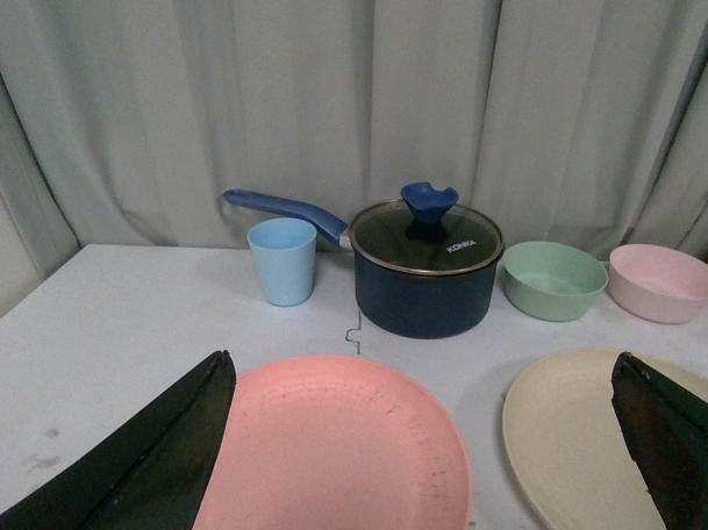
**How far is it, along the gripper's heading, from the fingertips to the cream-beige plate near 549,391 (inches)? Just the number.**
9.0

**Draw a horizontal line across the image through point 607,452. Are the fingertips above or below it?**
above

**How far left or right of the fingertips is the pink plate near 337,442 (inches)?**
left by 1.5

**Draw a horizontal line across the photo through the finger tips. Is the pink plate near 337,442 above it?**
no

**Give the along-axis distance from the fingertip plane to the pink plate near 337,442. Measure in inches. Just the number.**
7.1

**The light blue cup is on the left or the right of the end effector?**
left

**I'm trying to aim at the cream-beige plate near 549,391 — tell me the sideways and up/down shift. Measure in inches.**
right by 6.1, down by 9.8

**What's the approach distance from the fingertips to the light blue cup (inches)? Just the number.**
14.4

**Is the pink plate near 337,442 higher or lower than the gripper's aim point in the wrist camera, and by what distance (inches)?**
down by 10.1

